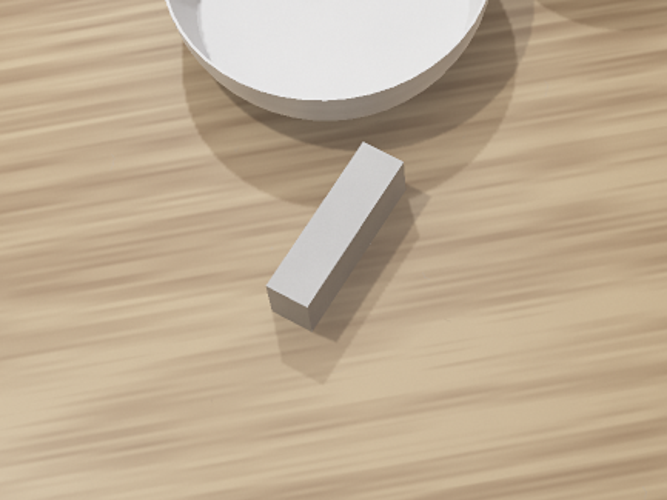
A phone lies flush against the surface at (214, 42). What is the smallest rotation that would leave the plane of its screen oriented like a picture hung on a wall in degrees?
90 deg

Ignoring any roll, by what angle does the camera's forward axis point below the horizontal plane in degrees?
63 deg

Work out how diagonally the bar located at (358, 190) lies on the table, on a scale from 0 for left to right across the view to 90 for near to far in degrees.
59 deg

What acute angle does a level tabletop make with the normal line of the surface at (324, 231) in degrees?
90 deg

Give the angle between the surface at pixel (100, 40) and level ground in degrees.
0 deg

